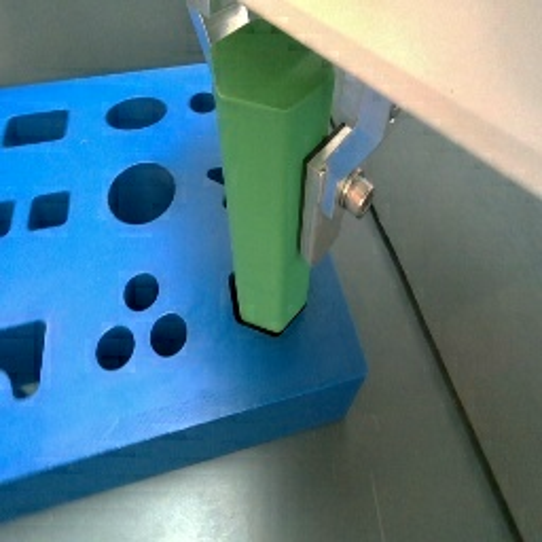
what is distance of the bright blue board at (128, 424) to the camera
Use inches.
5.8 inches
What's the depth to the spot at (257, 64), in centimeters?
11.0 centimeters
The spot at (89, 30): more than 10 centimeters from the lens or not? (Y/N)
Y
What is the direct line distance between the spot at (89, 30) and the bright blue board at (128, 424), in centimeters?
31.3 centimeters
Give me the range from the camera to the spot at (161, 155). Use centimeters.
22.9 centimeters
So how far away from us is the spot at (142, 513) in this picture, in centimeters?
17.5 centimeters
